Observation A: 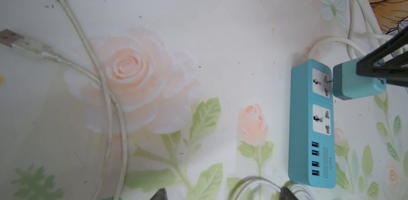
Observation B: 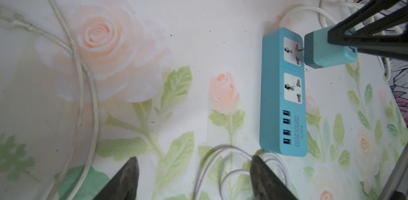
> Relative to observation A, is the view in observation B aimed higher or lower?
lower
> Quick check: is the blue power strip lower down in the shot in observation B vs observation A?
no
